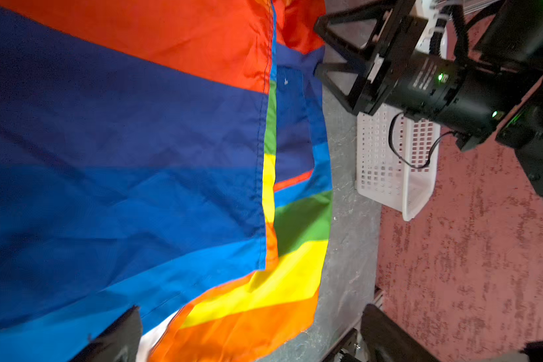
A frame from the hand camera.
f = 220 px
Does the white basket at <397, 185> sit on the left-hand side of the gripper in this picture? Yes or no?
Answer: No.
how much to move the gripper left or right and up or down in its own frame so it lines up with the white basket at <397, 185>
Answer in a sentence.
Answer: The sideways and vertical offset from the gripper's axis to the white basket at <397, 185> is 10.6 inches right and 3.3 inches down.
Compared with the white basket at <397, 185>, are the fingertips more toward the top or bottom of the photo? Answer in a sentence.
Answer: The fingertips are closer to the bottom edge than the white basket at <397, 185>.
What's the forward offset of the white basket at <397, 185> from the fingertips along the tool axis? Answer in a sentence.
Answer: In the gripper's forward direction, the gap from the tips to the white basket at <397, 185> measures 11.8 inches.
